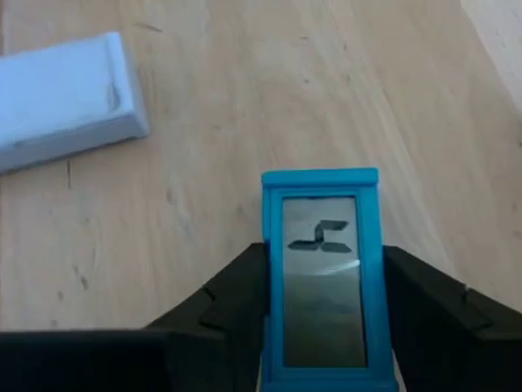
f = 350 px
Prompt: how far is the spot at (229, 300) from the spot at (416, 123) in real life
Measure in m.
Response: 0.083

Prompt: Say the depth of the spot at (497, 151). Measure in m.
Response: 0.107

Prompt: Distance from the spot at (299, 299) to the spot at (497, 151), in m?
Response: 0.081

